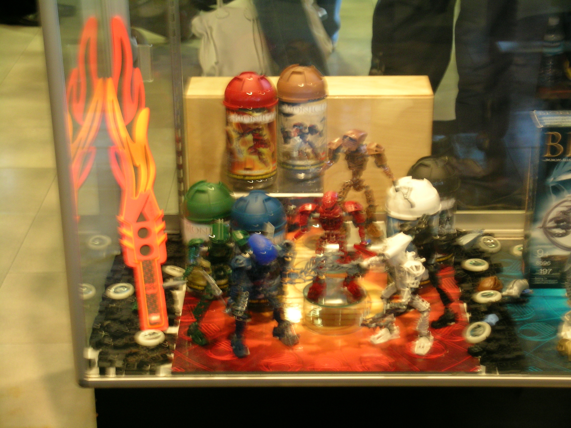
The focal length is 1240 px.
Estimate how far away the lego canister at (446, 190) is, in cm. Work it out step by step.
Edges: (417, 161), (455, 231)
True size ~ 13.9 cm
Size in the image = sqrt((455 - 417)**2 + (231 - 161)**2) = 80 px
Depth = focal length * true size / size in the image = 1240 * 13.9 / 80 = 215.4 cm
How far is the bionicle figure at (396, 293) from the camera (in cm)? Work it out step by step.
Edges: (402, 232), (414, 353)
True size ~ 18.4 cm
Size in the image = sqrt((414 - 402)**2 + (353 - 232)**2) = 122 px
Depth = focal length * true size / size in the image = 1240 * 18.4 / 122 = 187.0 cm
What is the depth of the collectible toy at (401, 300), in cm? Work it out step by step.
Edges: (402, 232), (414, 353)
True size ~ 18.4 cm
Size in the image = sqrt((414 - 402)**2 + (353 - 232)**2) = 122 px
Depth = focal length * true size / size in the image = 1240 * 18.4 / 122 = 187.0 cm
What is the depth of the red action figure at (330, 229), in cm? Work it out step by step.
Edges: (294, 235), (365, 234)
True size ~ 10.9 cm
Size in the image = sqrt((365 - 294)**2 + (235 - 234)**2) = 71 px
Depth = focal length * true size / size in the image = 1240 * 10.9 / 71 = 190.4 cm
